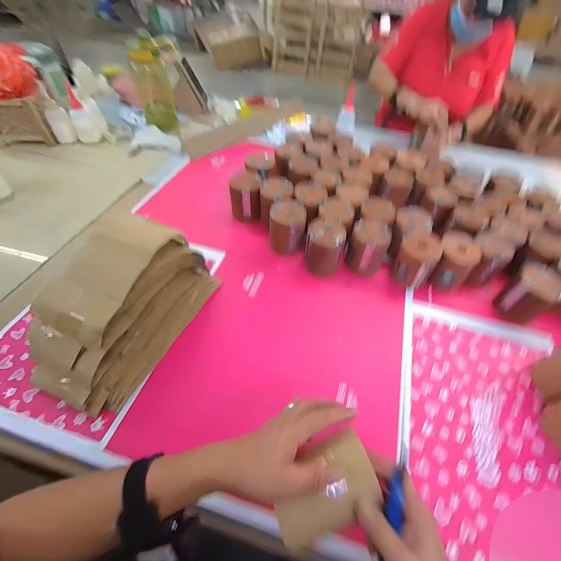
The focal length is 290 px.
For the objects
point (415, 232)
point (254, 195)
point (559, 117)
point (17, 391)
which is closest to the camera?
point (17, 391)

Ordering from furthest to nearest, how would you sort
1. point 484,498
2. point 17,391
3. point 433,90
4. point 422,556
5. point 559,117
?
point 559,117, point 433,90, point 17,391, point 484,498, point 422,556

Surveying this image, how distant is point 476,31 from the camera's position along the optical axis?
0.824 metres

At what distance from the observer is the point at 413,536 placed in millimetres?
293

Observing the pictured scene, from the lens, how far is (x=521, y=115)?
48.94 inches

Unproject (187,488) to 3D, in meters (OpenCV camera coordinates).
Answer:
(-0.088, 0.200, 0.302)

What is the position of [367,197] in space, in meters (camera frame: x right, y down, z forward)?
(0.206, -0.196, 0.663)

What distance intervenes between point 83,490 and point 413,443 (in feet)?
1.372

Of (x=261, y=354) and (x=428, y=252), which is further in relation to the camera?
(x=261, y=354)

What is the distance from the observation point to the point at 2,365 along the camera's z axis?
520 millimetres

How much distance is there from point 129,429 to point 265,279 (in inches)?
14.44

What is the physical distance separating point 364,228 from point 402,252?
93mm

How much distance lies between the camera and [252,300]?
2.174 feet

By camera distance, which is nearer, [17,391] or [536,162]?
[17,391]

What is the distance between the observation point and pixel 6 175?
740 mm

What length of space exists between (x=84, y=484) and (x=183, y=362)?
310mm

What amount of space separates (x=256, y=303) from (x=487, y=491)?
49.6cm

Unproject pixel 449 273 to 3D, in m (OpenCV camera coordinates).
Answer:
(0.346, -0.016, 0.572)

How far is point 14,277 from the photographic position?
707mm

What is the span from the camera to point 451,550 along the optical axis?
1.223 ft

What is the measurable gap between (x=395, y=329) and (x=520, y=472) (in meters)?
0.298

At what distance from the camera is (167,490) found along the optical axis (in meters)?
0.301

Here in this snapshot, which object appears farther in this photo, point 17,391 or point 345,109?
point 345,109
